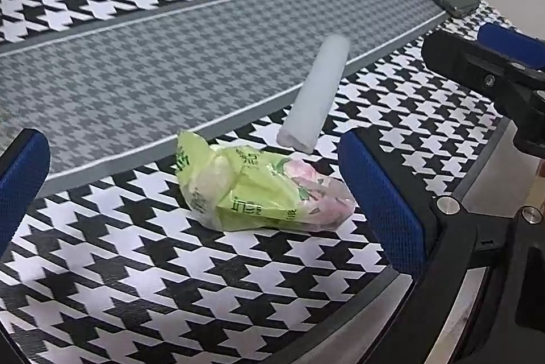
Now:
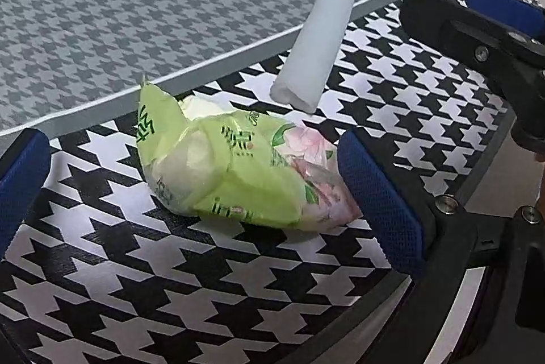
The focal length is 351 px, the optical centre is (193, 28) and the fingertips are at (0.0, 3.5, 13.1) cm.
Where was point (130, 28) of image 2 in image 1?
[163, 90]
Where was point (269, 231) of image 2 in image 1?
[278, 243]
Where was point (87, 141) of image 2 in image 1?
[134, 178]
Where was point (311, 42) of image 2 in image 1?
[310, 96]
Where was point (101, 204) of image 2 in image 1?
[148, 225]
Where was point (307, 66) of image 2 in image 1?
[306, 116]
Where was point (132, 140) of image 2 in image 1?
[170, 176]
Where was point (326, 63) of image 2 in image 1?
[322, 113]
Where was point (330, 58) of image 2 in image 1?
[325, 109]
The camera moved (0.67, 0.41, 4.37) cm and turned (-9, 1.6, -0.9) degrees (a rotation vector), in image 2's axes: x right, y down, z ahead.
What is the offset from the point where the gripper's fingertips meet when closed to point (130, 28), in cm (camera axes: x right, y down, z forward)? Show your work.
Match in image 1: (163, 90)
Lens distortion: small
With the camera's turn undone = (163, 90) rotated by (9, -1.6, 0.9) degrees = (153, 34)
Disparity in x = 153 - 130 = 23 px
Pixels from centre = 153 - 193 = -40 px
Depth = (focal length * move right - pixels from centre * move ahead) / disparity = (351 * 0.67 - (-40) * 4.37) / 23 = (235.17 - (-174.8)) / 23 = 409.97 / 23 = 17.8 cm
Right of the camera = (x - centre x) * depth / focal length = (130 - 193) * 17.8 / 351 = -3.2 cm
Down from the camera = (y - centre y) * depth / focal length = (28 - 28) * 17.8 / 351 = 0.0 cm
Offset = (right, down, depth) - fingertips = (-3.2, 0.0, 17.8) - (0.0, 3.5, 13.1) = (-3.2, -3.5, 4.7) cm
Between the fingers? no
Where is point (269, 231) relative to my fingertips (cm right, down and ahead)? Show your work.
Match in image 1: (278, 243)
Lens distortion: too large to triangulate
Estimated depth ~ 11.2 cm
Right of the camera ~ 2.8 cm
Down from the camera ~ 7.5 cm
Offset = (right, down, depth) - fingertips = (2.8, 7.5, 11.2) - (0.0, 3.5, 13.1) = (2.8, 4.0, -1.9) cm
Between the fingers? no
